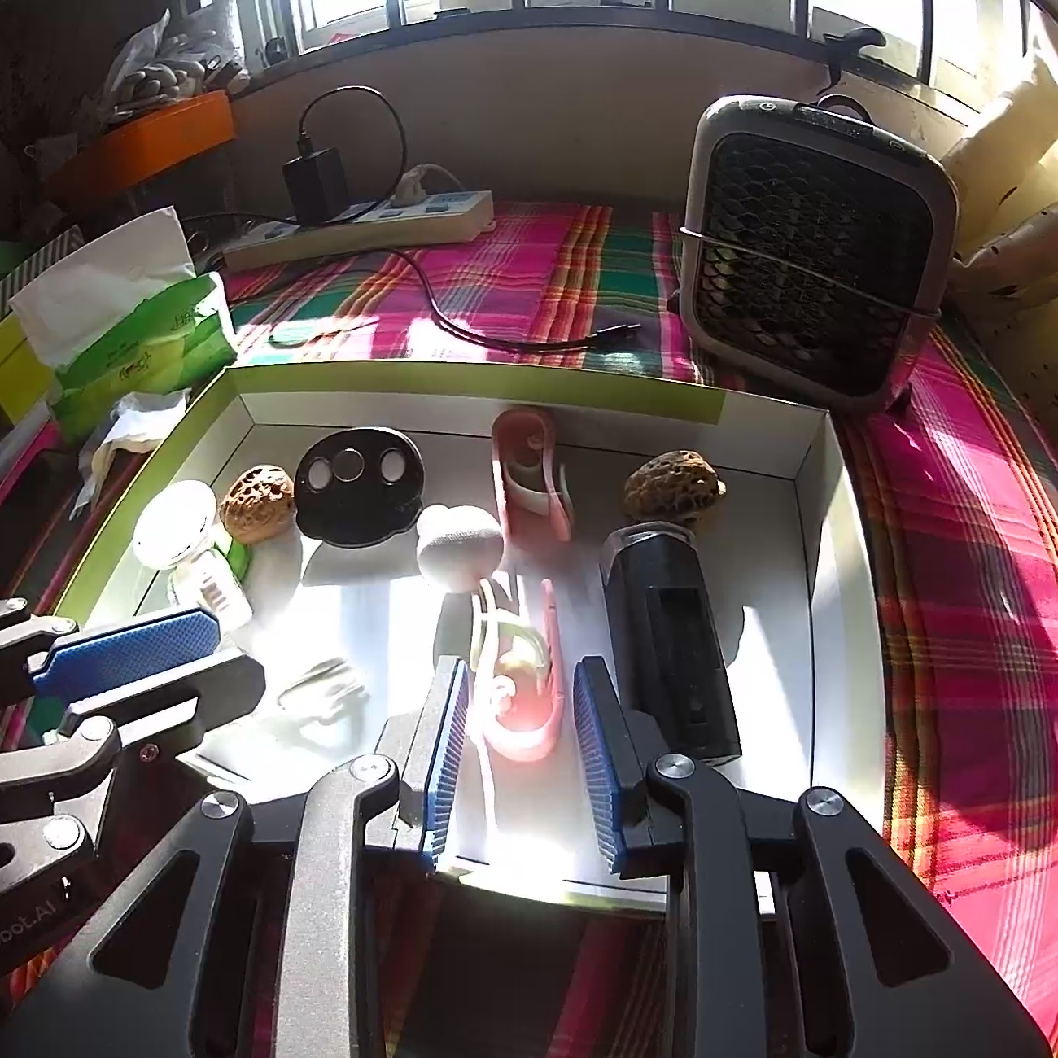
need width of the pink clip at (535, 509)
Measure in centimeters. 2 centimeters
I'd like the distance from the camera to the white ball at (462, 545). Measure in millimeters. 138 millimeters
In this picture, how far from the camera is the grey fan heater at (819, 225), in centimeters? 14 centimeters
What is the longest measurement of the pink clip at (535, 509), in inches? 2 inches
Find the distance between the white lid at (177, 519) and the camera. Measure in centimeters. 14 centimeters
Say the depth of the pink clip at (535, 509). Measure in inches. 6 inches
